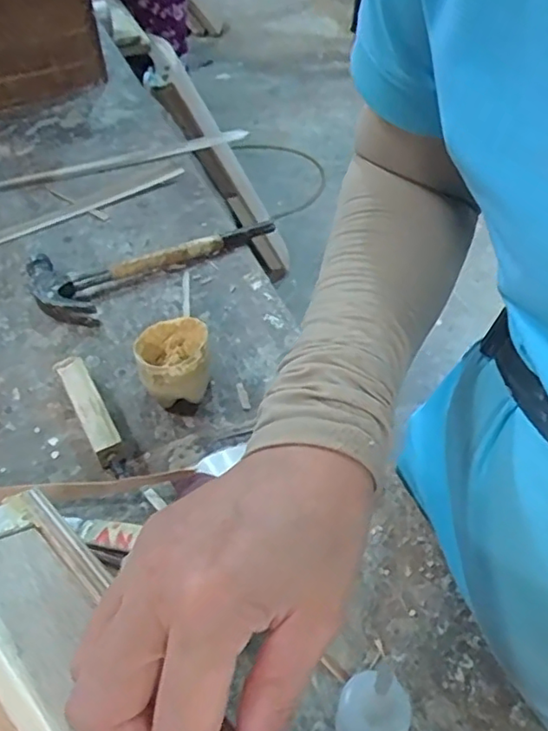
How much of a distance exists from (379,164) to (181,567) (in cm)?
24.9

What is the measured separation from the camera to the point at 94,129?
2.639 ft

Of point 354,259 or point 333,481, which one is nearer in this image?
point 333,481

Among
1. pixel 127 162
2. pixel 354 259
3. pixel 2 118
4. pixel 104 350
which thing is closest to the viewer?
pixel 354 259

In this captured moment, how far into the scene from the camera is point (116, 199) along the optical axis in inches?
26.85

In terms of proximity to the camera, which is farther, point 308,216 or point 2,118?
point 308,216

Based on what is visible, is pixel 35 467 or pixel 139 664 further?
pixel 35 467

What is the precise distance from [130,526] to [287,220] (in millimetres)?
1795

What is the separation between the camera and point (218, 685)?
175 millimetres

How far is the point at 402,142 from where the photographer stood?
1.087ft

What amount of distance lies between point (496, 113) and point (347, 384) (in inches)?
4.32

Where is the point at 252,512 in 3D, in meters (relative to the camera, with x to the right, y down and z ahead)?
(-0.007, 0.049, 0.202)

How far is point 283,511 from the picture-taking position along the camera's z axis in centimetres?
20.3

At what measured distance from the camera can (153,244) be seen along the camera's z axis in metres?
0.627

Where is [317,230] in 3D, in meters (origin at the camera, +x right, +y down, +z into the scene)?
(0.148, -0.459, 2.080)

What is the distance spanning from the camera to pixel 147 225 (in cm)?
64.5

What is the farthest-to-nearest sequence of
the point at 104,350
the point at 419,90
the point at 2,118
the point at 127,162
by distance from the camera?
the point at 2,118 → the point at 127,162 → the point at 104,350 → the point at 419,90

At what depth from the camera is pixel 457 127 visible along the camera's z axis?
216 millimetres

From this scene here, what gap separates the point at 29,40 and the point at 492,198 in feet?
2.599

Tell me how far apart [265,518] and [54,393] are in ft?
1.106

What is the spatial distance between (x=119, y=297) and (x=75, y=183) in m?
0.228

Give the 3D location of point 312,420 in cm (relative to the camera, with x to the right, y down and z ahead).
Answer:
(1.5, 2.1, 23.7)

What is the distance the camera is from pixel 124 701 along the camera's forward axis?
181 mm
